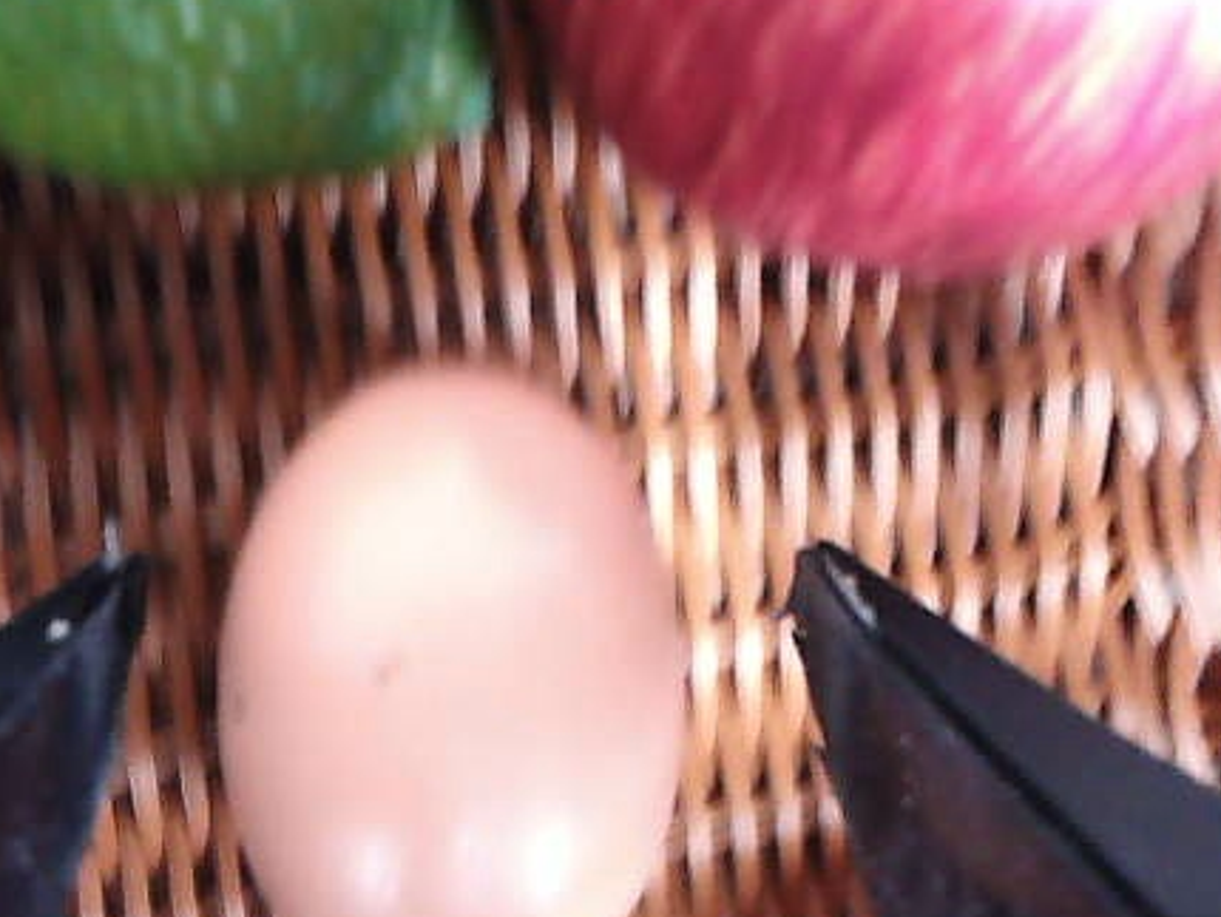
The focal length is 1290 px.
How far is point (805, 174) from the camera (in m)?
0.091
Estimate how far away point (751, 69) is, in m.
0.086
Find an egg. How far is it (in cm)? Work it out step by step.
Location: (455, 648)
Edges: (220, 662), (685, 662)
Apparent span = 685 − 220 = 465 px
Physical span ≈ 4.1 cm
Depth = focal length × physical span ÷ apparent span = 1290 × 4.1 ÷ 465 = 11.4 cm
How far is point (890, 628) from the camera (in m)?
0.105
